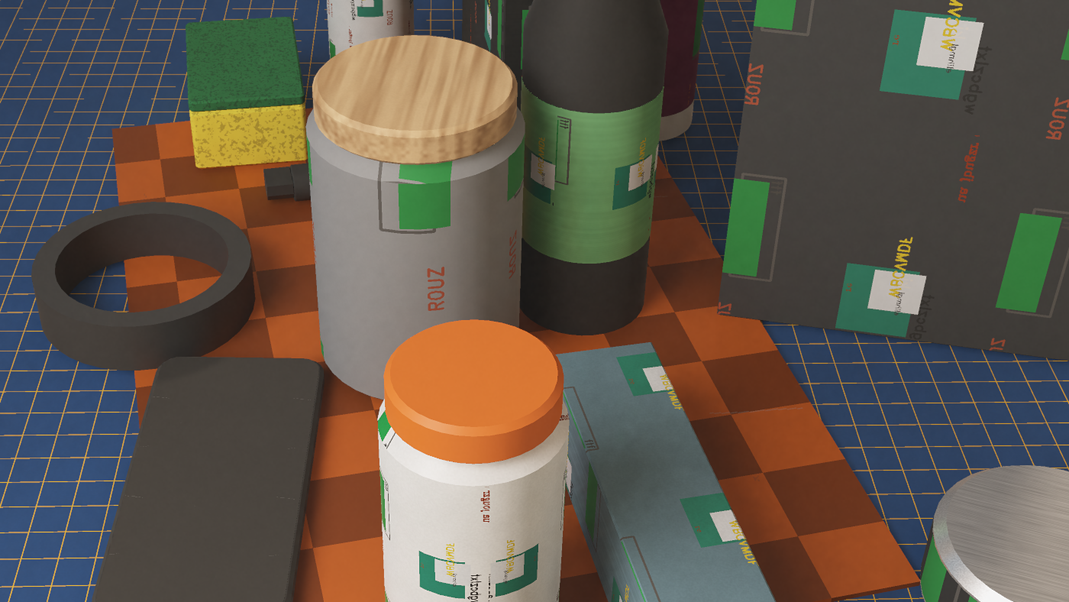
* **the jar near x=412, y=196 range from camera:** 58 cm
* **the sponge near x=245, y=92 observed depth:** 78 cm
* **true distance the sponge near x=245, y=92 to the jar near x=412, y=196:** 23 cm
* **point x=988, y=291 depth from viewpoint:** 68 cm
* **depth separation point x=36, y=267 to point x=127, y=128:** 14 cm
